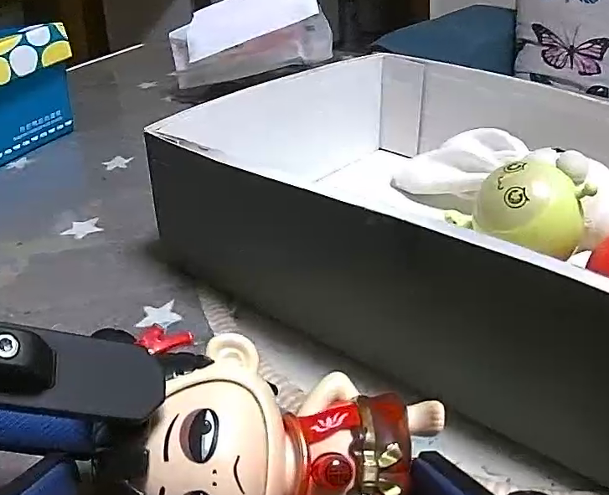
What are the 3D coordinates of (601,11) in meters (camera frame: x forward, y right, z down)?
(1.411, 0.776, -0.624)

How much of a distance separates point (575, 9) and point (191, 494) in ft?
5.47

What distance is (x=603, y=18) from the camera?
140.6 centimetres

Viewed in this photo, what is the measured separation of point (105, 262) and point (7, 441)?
16.9cm

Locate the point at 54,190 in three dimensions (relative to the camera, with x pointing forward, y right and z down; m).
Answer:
(0.394, -0.166, -0.041)

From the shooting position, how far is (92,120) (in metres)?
0.52

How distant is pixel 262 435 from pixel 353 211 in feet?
0.30

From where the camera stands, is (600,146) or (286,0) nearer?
(600,146)

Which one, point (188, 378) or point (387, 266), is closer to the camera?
point (188, 378)

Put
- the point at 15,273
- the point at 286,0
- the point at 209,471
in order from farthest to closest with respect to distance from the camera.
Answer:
the point at 286,0
the point at 15,273
the point at 209,471

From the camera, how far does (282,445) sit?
12.9 centimetres

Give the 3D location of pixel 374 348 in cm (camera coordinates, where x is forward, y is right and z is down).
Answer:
(22.2, 2.5, 3.6)

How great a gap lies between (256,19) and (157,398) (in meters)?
0.43

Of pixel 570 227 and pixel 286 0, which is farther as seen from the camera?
pixel 286 0

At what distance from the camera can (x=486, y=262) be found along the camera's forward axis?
17.3cm

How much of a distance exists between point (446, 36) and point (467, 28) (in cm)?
12.1

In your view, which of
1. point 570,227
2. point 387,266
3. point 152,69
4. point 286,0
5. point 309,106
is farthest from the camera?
point 152,69

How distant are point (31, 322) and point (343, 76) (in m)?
0.22

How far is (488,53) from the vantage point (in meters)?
1.46

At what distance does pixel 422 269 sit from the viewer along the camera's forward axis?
0.19 m

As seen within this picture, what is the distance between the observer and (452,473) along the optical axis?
118mm

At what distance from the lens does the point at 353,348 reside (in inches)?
9.05

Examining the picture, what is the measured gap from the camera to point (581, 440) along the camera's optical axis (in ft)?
0.57
